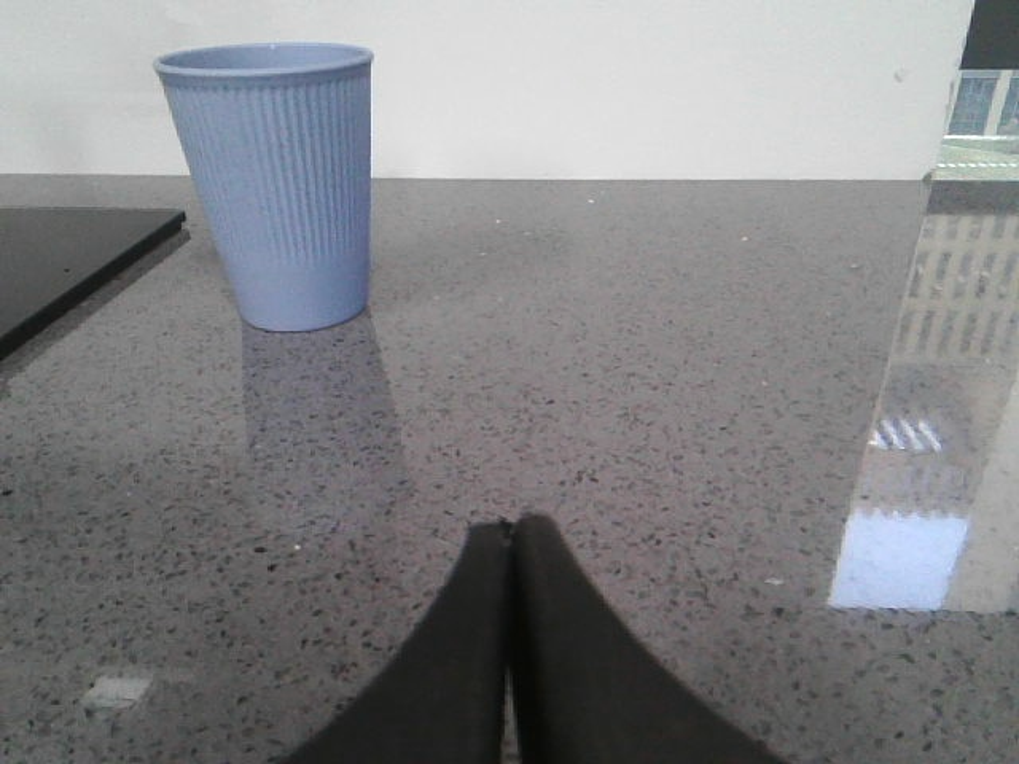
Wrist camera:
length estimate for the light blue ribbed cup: 4.8 in
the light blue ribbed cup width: 2.6 in
